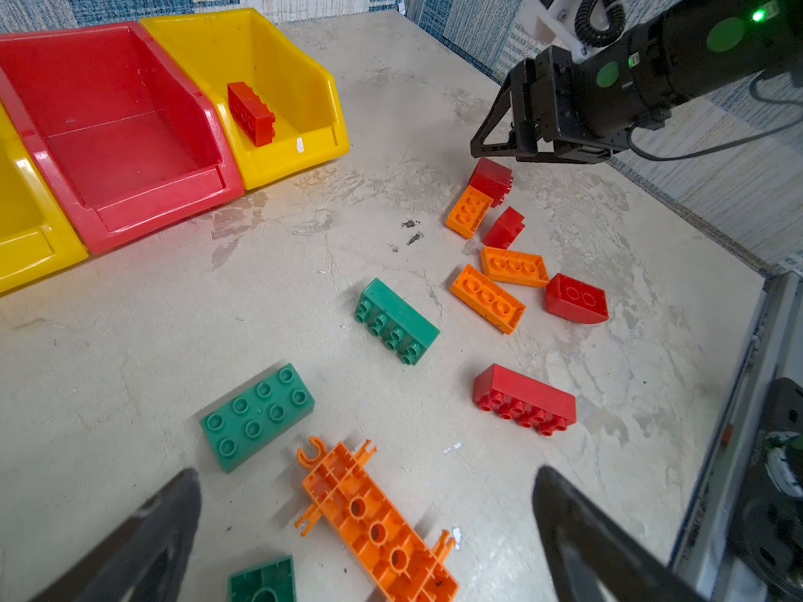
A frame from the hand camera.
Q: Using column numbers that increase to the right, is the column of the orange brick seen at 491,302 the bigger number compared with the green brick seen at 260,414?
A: yes
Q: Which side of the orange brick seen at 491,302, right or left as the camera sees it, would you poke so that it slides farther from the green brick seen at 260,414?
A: left
